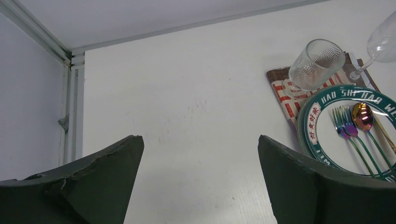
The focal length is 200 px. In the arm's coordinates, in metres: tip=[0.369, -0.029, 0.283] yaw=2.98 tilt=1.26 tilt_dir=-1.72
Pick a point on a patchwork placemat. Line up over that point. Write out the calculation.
Patchwork placemat: at (281, 91)
Where the gripper would land: (207, 174)
Gap right in the picture ≈ 0.161 m
Gap up in the picture ≈ 0.171 m
Picture right, in the arm's axes = (cos(yaw), sin(yaw)) = (cos(2.98), sin(2.98)) = (-0.987, 0.161)
Picture up, in the arm's axes = (-sin(yaw), cos(yaw)) = (-0.161, -0.987)
Move = gap right × picture right + gap up × picture up = 0.161 × (-0.987, 0.161) + 0.171 × (-0.161, -0.987) = (-0.186, -0.143) m
New position = tip + move = (0.369, -0.029) + (-0.186, -0.143) = (0.183, -0.172) m
Distance to move = √((-0.186)² + (-0.143)²) = 0.235 m
Lined up before the move (within 0.02 m)? 0.235 ≥ 0.02, so no
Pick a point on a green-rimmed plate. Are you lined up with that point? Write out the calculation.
Green-rimmed plate: at (304, 120)
Where the gripper would land: (207, 174)
Gap right in the picture ≈ 0.187 m
Gap up in the picture ≈ 0.094 m
Picture right, in the arm's axes = (cos(yaw), sin(yaw)) = (cos(2.98), sin(2.98)) = (-0.987, 0.161)
Picture up, in the arm's axes = (-sin(yaw), cos(yaw)) = (-0.161, -0.987)
Move = gap right × picture right + gap up × picture up = 0.187 × (-0.987, 0.161) + 0.094 × (-0.161, -0.987) = (-0.200, -0.063) m
New position = tip + move = (0.369, -0.029) + (-0.200, -0.063) = (0.169, -0.092) m
Distance to move = √((-0.200)² + (-0.063)²) = 0.210 m
Lined up (within 0.02 m)? 0.210 ≥ 0.02, so no
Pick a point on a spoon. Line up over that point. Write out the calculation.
Spoon: at (363, 116)
Where the gripper would land: (207, 174)
Gap right in the picture ≈ 0.294 m
Gap up in the picture ≈ 0.099 m
Picture right, in the arm's axes = (cos(yaw), sin(yaw)) = (cos(2.98), sin(2.98)) = (-0.987, 0.161)
Picture up, in the arm's axes = (-sin(yaw), cos(yaw)) = (-0.161, -0.987)
Move = gap right × picture right + gap up × picture up = 0.294 × (-0.987, 0.161) + 0.099 × (-0.161, -0.987) = (-0.306, -0.050) m
New position = tip + move = (0.369, -0.029) + (-0.306, -0.050) = (0.063, -0.079) m
Distance to move = √((-0.306)² + (-0.050)²) = 0.310 m
Lined up before the move (within 0.02 m)? 0.310 ≥ 0.02, so no
